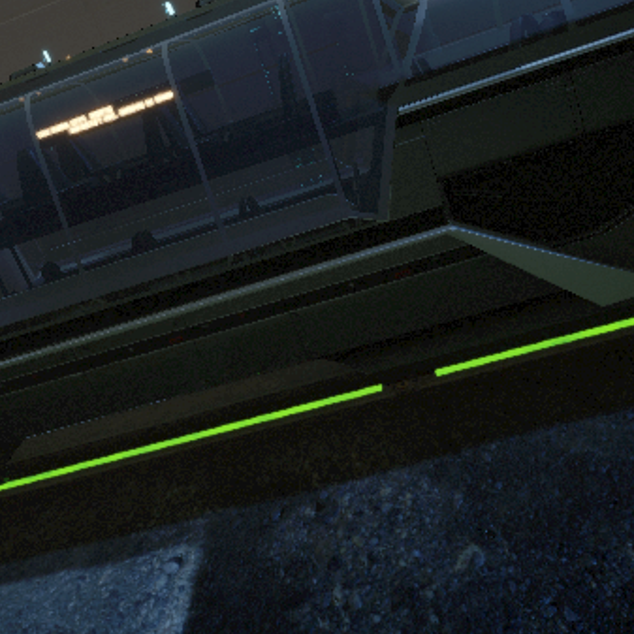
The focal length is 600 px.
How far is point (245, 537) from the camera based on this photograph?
805 cm

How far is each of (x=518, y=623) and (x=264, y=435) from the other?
14.9ft

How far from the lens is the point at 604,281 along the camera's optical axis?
723 cm

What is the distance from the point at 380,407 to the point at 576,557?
348cm

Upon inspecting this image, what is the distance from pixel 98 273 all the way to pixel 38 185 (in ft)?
4.95

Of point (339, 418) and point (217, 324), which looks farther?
point (339, 418)

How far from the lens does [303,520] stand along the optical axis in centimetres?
798

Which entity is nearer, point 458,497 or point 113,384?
point 458,497

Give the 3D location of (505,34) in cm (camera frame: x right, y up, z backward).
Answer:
(275, 416, -845)

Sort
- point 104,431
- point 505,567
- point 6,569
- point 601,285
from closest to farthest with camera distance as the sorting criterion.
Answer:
point 505,567 → point 601,285 → point 6,569 → point 104,431

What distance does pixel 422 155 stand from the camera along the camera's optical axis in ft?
21.7

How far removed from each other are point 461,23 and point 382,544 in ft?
67.0

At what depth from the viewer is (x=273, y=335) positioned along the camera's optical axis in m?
7.68

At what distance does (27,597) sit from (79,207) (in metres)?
5.14

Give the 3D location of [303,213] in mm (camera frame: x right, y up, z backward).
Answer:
(-176, 1280, -7164)

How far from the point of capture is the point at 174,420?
31.6ft

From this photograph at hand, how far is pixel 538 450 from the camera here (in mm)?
7763

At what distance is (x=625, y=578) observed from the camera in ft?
20.0

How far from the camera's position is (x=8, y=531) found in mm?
9744

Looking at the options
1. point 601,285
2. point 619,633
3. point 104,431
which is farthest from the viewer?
point 104,431

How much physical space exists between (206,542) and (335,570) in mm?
1907

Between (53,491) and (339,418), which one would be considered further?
(53,491)

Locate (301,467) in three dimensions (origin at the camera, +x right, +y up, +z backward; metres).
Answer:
(-0.25, -2.01, -8.86)
